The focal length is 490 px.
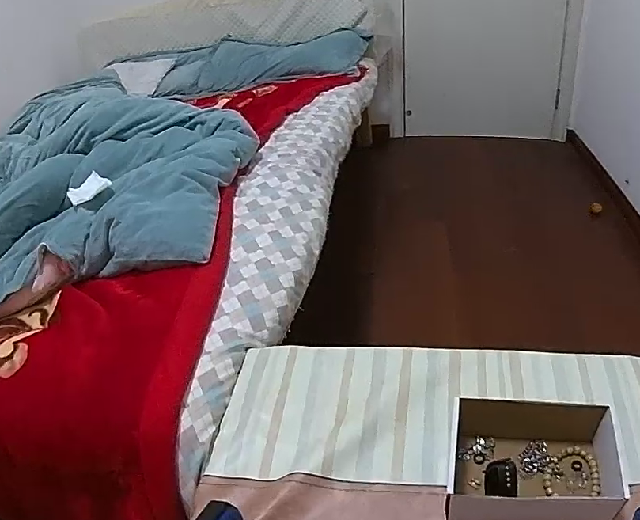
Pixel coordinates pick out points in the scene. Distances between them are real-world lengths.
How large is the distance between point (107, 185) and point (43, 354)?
0.38 metres

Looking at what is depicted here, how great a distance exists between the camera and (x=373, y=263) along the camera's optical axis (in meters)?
1.61

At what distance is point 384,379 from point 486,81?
2117mm

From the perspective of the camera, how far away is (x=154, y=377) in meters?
0.60

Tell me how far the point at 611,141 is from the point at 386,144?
111.5cm

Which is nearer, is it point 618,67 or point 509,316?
point 509,316

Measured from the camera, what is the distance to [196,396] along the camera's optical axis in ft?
1.96

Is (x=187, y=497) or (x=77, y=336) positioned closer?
(x=187, y=497)

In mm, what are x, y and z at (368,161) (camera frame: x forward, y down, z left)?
(2309, -478, -215)

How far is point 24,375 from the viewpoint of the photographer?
2.147 feet

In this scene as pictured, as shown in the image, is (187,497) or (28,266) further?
(28,266)

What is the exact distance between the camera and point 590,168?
6.699ft

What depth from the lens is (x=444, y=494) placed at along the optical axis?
468mm

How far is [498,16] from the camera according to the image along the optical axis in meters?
2.06

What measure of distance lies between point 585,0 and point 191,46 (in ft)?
6.27

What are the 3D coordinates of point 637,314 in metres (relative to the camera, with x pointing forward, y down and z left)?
(1.251, 0.133, -0.960)

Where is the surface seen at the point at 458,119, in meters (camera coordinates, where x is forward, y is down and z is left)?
(2.430, -0.766, -0.687)

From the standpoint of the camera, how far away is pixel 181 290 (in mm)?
758

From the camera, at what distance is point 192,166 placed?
0.94 meters

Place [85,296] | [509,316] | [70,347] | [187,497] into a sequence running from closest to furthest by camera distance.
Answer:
[187,497], [70,347], [85,296], [509,316]

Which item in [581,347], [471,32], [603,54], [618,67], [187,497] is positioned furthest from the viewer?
[471,32]

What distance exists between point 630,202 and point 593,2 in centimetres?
104.7

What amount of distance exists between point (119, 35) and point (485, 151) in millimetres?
2014
